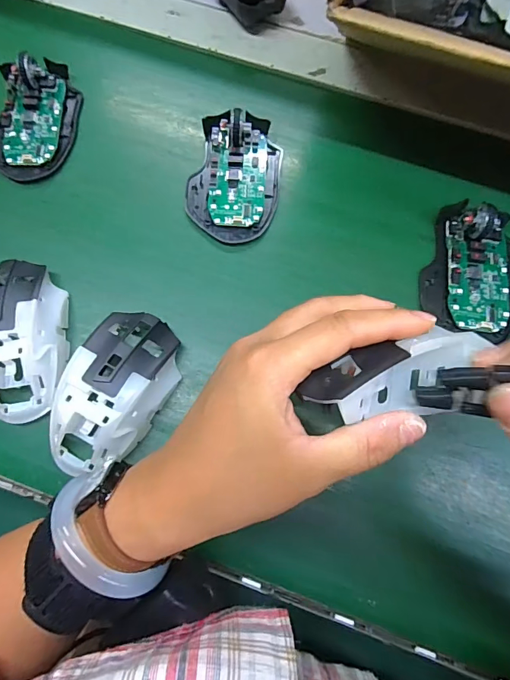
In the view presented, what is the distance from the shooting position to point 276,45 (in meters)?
0.38

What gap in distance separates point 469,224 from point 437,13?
145 millimetres

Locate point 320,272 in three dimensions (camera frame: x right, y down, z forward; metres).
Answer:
(0.050, -0.052, 0.314)

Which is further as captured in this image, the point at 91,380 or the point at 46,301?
the point at 46,301

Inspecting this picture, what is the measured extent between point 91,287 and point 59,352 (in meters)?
0.06

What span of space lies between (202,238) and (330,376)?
0.19 metres

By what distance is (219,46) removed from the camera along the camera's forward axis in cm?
37.6

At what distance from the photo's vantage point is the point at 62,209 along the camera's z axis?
0.32 m

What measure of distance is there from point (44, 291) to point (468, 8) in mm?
348

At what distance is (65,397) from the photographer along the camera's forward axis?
0.26m

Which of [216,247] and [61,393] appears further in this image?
[216,247]

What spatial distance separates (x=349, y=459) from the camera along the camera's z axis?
6.62 inches

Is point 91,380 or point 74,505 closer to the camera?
point 74,505

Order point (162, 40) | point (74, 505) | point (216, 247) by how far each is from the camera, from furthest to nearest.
point (162, 40) > point (216, 247) > point (74, 505)

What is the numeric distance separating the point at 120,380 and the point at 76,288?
0.10 meters

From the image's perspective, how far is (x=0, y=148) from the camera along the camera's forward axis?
326 mm

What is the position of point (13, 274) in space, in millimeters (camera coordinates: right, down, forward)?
(-172, -47, 282)

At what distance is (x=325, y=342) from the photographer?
169 mm

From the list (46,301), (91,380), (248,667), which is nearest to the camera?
(248,667)

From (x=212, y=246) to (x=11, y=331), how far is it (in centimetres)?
15.5

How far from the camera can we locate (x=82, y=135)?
1.112 ft

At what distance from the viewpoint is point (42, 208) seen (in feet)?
1.05

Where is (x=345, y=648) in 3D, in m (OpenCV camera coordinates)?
(0.060, 0.206, 0.279)
